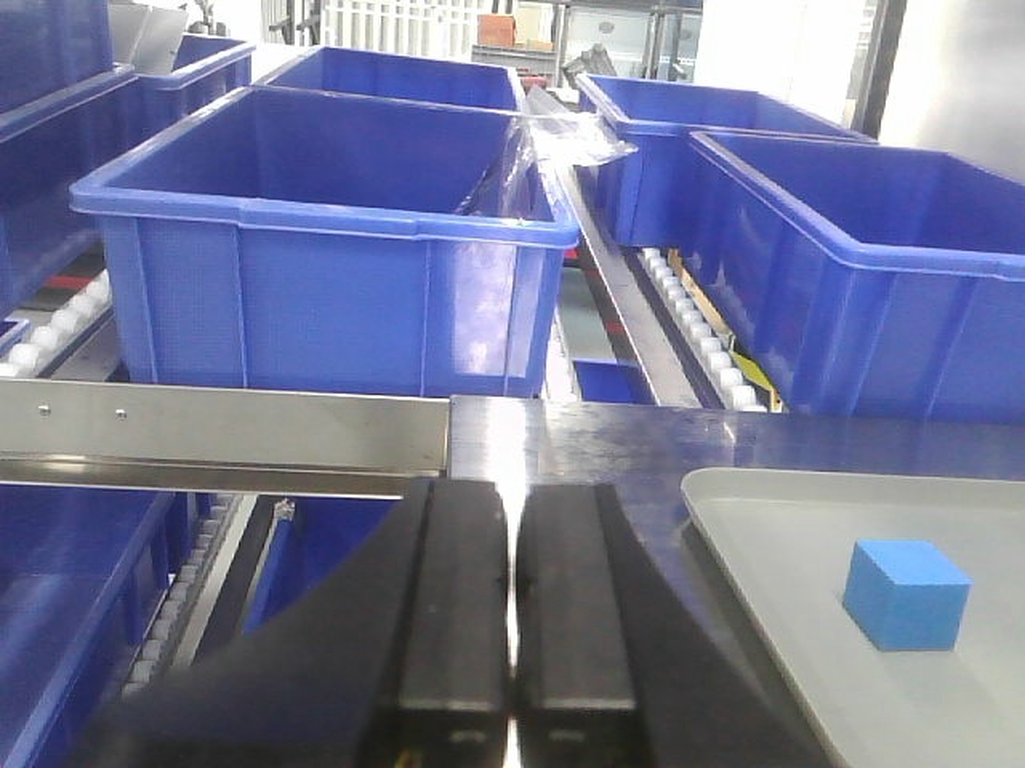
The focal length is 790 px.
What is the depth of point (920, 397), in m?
0.64
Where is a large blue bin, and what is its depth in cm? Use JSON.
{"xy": [646, 196], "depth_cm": 103.3}
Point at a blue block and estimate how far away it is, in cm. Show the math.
Position in the image: (905, 596)
Edges: (908, 541), (908, 648)
Size in the image = 648 - 541 = 107 px
Actual size: about 4.6 cm
Distance from the camera = focal length * actual size / size in the image = 790 * 4.6 / 107 = 34.0 cm
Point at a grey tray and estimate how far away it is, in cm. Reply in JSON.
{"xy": [780, 532], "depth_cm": 43.2}
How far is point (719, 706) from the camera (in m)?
0.07
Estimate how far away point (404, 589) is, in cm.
8.8
